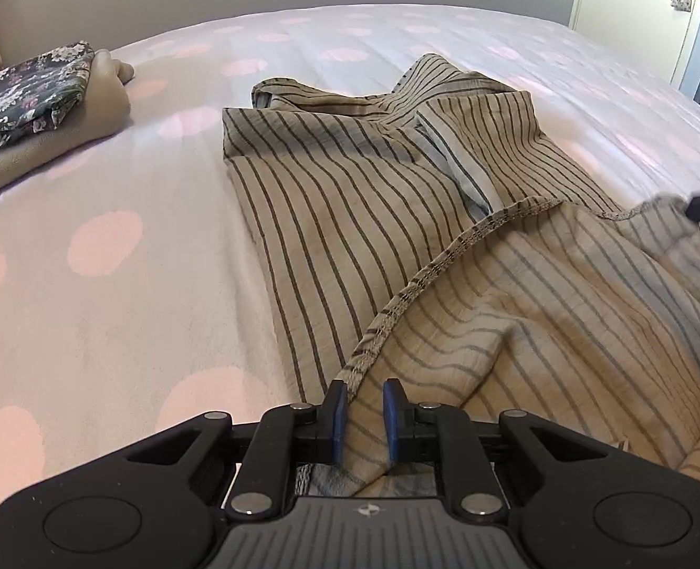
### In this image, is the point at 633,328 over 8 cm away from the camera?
Yep

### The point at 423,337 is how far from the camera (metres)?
0.188 m

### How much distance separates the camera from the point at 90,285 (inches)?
9.4 in

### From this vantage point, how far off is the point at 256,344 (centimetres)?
21.3 cm

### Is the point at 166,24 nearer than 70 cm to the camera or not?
Nope

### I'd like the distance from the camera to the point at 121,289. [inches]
9.3 in

